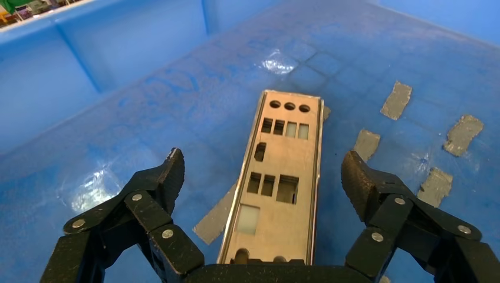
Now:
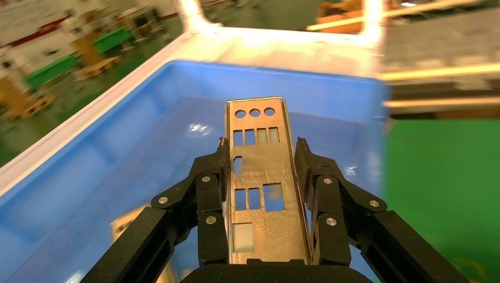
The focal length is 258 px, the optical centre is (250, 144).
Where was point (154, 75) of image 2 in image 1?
out of view
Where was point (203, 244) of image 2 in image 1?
on the gripper
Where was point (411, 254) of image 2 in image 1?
on the gripper
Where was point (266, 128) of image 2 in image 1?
moved
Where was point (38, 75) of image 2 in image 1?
out of view
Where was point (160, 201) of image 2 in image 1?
on the gripper
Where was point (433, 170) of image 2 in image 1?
out of view
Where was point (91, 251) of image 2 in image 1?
[140, 130]
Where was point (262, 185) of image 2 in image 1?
moved
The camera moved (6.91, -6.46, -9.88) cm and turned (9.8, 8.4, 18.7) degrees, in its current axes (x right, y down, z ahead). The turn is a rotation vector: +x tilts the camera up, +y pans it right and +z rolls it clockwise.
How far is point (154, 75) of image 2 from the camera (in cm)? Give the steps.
In image 1: out of view, so can't triangulate
Estimated depth ≈ 41.6 cm
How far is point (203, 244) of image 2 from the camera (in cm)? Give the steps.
In image 1: it moves with the camera, so can't triangulate
Estimated depth ≈ 8.4 cm
